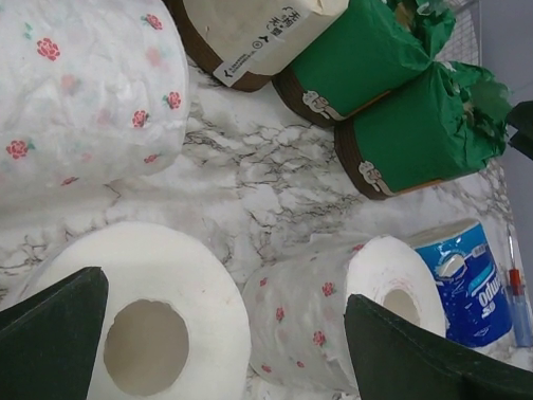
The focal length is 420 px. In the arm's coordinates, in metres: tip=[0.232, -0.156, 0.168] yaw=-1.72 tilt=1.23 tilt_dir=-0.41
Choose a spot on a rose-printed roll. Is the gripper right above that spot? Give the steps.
Rose-printed roll: pixel (51, 91)
Where the gripper would land: (169, 316)
Gap right in the image ≈ -0.057 m
Gap up in the image ≈ 0.097 m
Image right, in the arm's axes = (cos(yaw), sin(yaw)) = (cos(-1.72), sin(-1.72)) = (-0.149, -0.989)
Image up, in the arm's axes = (-sin(yaw), cos(yaw)) = (0.989, -0.149)
Move = gap right × image right + gap up × image up = -0.057 × (-0.149, -0.989) + 0.097 × (0.989, -0.149) = (0.104, 0.042) m
Goal = tip + move = (0.232, -0.156) + (0.104, 0.042) = (0.336, -0.114) m
Length of the move = √(0.104² + 0.042²) = 0.112 m
Lined up (within 0.02 m)? 0.112 ≥ 0.02, so no
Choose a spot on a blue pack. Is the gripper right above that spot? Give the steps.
Blue pack: pixel (455, 252)
Where the gripper would land: (169, 316)
Gap right in the image ≈ 0.294 m
Gap up in the image ≈ 0.078 m
Image right, in the arm's axes = (cos(yaw), sin(yaw)) = (cos(-1.72), sin(-1.72)) = (-0.149, -0.989)
Image up, in the arm's axes = (-sin(yaw), cos(yaw)) = (0.989, -0.149)
Move = gap right × image right + gap up × image up = 0.294 × (-0.149, -0.989) + 0.078 × (0.989, -0.149) = (0.033, -0.302) m
Goal = tip + move = (0.232, -0.156) + (0.033, -0.302) = (0.265, -0.458) m
Length of the move = √(0.033² + (-0.302)²) = 0.304 m
Lined up (within 0.02 m)? 0.304 ≥ 0.02, so no
